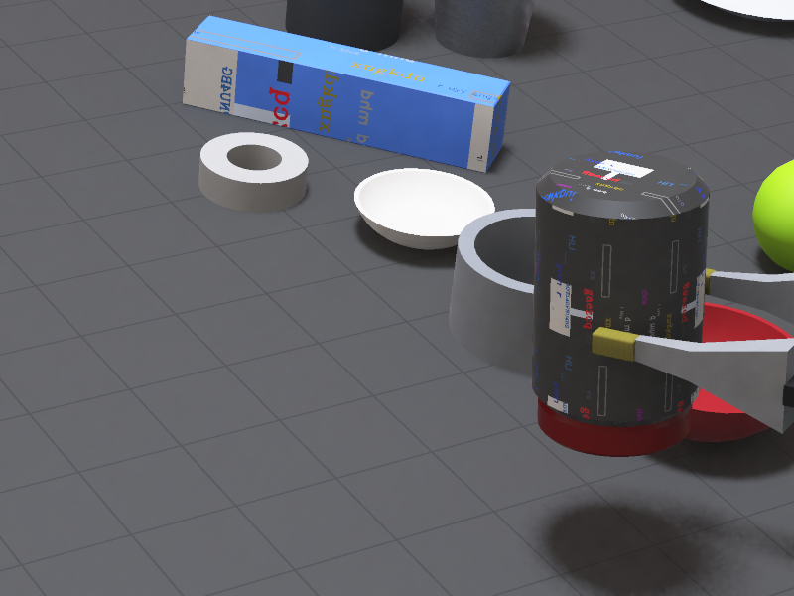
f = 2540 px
* **Euclidean distance the box seen at (x=345, y=93) to the bowl seen at (x=421, y=207) (m):** 0.10
* **real distance the point at (x=545, y=413) to the jar seen at (x=618, y=279) (m):** 0.09
* **the point at (x=210, y=166) depth from viewpoint (m):** 1.45
* **the bowl seen at (x=421, y=207) depth (from camera) (m):** 1.47
* **the point at (x=366, y=194) camera range (m):** 1.45
